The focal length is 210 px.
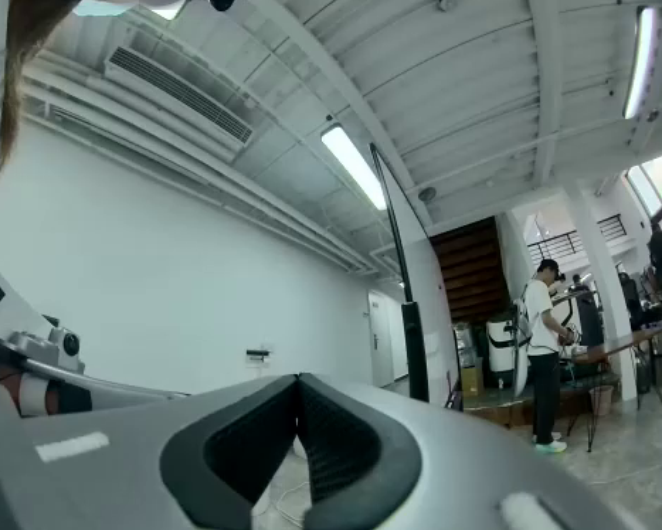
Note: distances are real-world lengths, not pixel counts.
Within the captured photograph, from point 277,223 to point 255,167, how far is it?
70.0cm

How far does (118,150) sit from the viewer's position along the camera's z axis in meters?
1.130

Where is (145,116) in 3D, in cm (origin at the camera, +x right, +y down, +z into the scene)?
(-126.6, -107.8, 99.8)

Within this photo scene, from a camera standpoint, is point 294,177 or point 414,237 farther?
point 294,177

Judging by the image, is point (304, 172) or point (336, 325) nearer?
point (304, 172)

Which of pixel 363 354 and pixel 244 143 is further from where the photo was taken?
pixel 363 354

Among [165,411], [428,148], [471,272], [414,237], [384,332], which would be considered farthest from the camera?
[384,332]

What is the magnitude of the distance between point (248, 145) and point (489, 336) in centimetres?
388.9

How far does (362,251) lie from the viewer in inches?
139.77

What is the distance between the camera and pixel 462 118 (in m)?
1.546

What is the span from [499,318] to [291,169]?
141.38 inches

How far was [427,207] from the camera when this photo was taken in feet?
8.961

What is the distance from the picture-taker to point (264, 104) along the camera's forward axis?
124.2 cm

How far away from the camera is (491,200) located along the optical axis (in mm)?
2367

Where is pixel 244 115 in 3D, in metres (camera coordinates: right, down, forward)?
(-0.652, -1.200, 1.414)

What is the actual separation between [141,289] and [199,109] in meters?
1.342

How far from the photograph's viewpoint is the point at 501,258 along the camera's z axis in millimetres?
3044

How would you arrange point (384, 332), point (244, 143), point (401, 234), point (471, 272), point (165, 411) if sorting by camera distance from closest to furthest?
point (165, 411)
point (401, 234)
point (244, 143)
point (471, 272)
point (384, 332)

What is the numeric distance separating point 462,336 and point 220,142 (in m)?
3.865

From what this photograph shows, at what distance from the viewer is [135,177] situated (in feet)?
4.170

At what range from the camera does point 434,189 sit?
76.62 inches

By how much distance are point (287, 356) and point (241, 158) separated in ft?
6.647

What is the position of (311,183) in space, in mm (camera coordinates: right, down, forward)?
(-201, -879, 2216)
